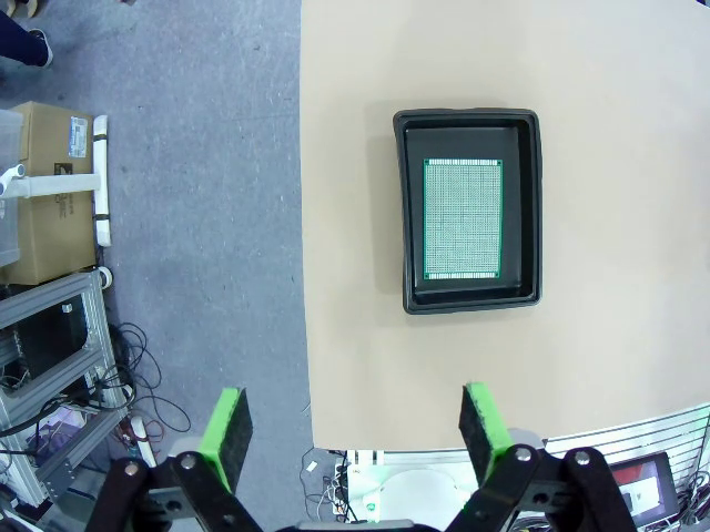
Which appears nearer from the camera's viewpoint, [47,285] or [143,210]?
[47,285]

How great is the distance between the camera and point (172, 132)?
1.232 metres

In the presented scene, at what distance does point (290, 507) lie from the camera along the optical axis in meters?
1.564

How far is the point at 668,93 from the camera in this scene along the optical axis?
1.108ft

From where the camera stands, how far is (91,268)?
1320 millimetres

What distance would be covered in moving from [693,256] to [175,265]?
1442 mm

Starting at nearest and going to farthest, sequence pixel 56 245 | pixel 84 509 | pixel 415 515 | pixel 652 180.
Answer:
1. pixel 652 180
2. pixel 415 515
3. pixel 56 245
4. pixel 84 509

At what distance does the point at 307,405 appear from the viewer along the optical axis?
142.9 centimetres

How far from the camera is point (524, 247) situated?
1.243 ft

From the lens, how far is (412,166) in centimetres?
37.4

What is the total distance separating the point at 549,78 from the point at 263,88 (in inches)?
41.44

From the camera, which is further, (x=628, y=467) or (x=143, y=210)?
(x=143, y=210)

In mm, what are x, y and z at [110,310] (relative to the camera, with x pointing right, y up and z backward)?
(-988, -162, -1400)

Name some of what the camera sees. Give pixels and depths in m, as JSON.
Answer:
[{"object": "pale green board", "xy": [463, 217], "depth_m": 0.383}]

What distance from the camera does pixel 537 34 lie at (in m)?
0.338

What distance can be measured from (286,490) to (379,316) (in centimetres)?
148.3

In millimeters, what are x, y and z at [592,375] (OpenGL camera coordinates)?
(292, -128, -419)

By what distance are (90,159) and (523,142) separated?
150.1 cm
